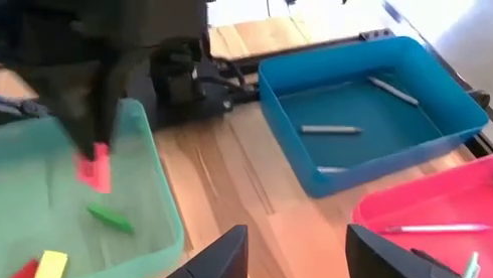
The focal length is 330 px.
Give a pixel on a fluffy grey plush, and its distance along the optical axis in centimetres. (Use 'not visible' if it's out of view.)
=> not visible
